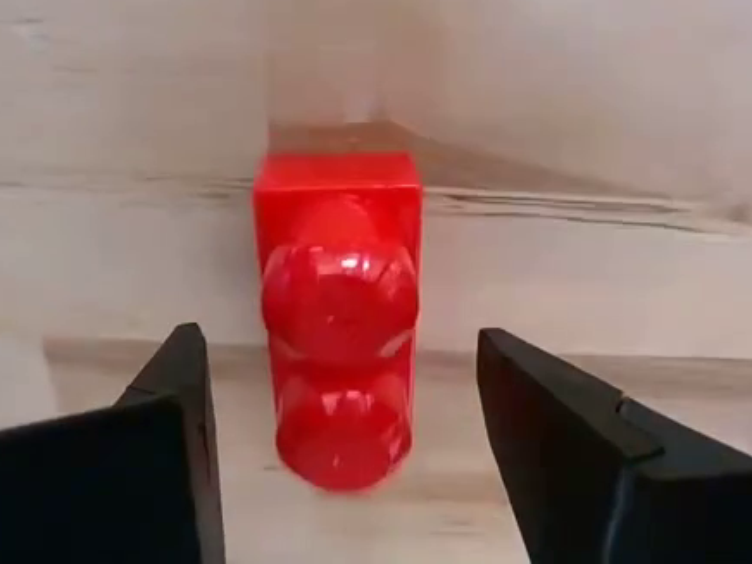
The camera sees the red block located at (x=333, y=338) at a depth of 9.6 cm.
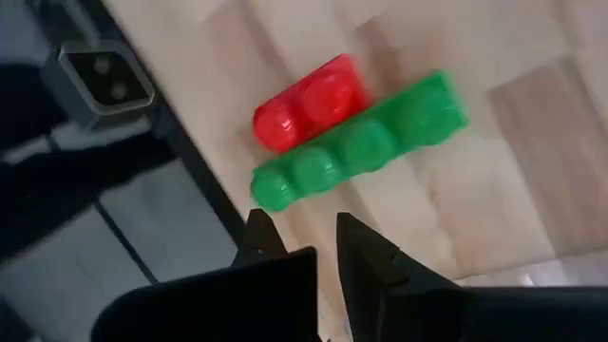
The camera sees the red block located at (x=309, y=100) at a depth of 15.3 cm.
